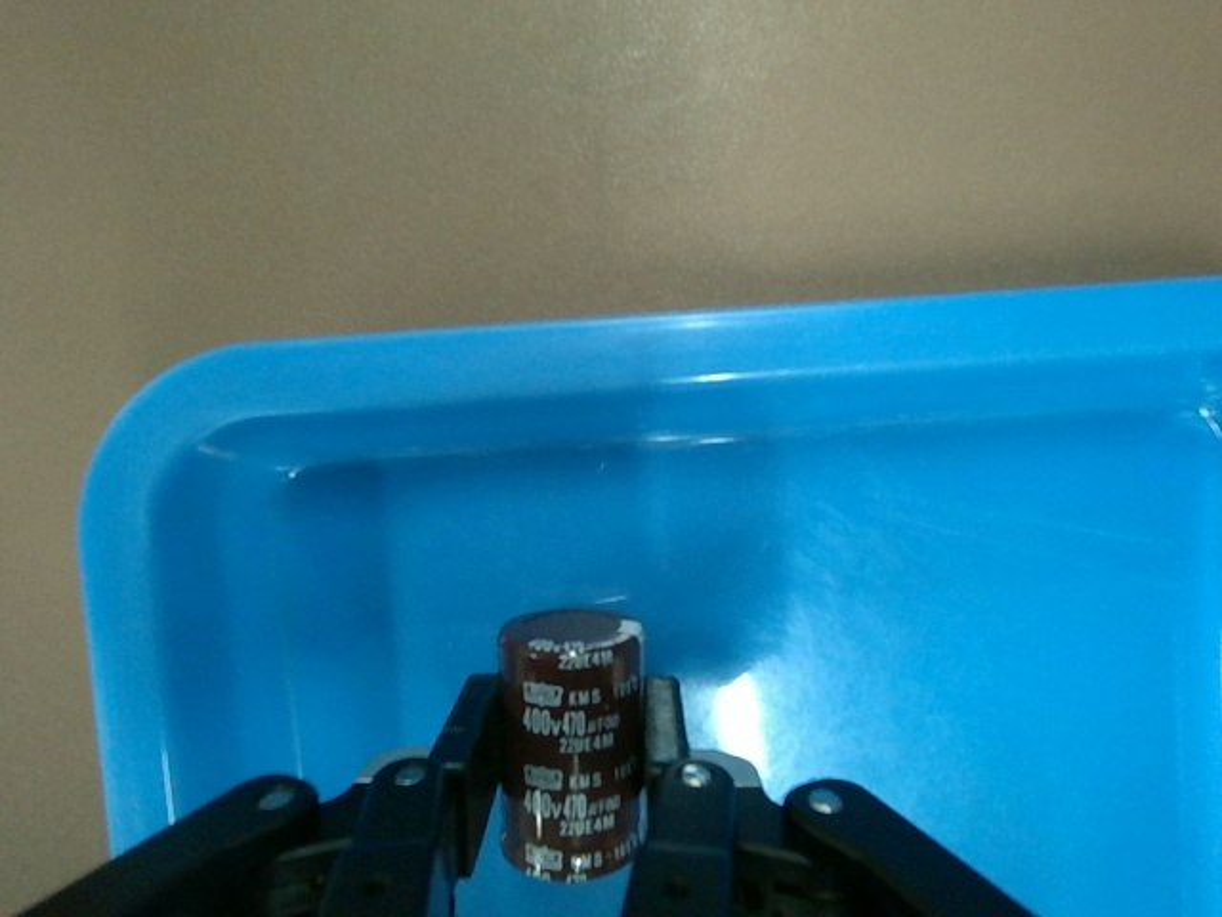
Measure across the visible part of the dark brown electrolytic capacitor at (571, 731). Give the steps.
True span ≈ 5.0 cm
Edge pixels: (571, 610), (571, 881)
Span in the image = 881 - 610 = 271 px
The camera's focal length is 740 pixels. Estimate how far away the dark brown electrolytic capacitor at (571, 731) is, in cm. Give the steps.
Distance from the camera = focal length * true span / span in the image = 740 * 5.0 / 271 = 13.7 cm
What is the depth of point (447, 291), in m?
0.164
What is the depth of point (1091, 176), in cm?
16.3
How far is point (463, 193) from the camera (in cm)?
16.3
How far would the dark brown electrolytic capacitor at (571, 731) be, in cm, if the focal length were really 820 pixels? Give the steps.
Distance from the camera = focal length * true span / span in the image = 820 * 5.0 / 271 = 15.1 cm
